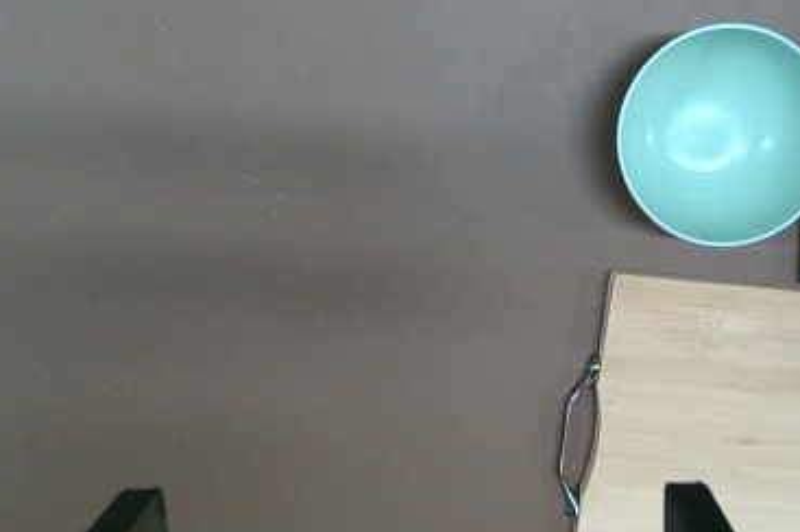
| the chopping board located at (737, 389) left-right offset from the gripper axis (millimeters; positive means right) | 192 |
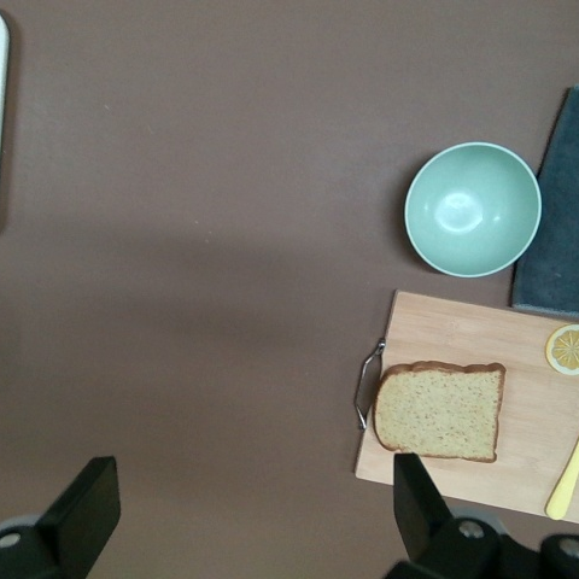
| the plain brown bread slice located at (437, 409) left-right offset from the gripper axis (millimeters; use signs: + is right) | 183 |
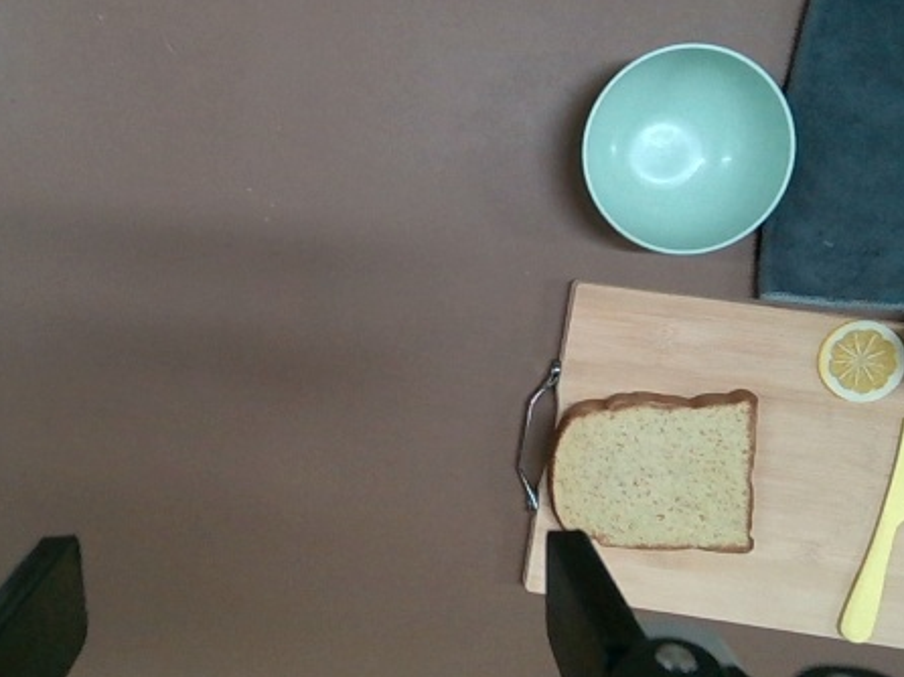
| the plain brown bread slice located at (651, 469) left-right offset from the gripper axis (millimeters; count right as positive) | 212 |
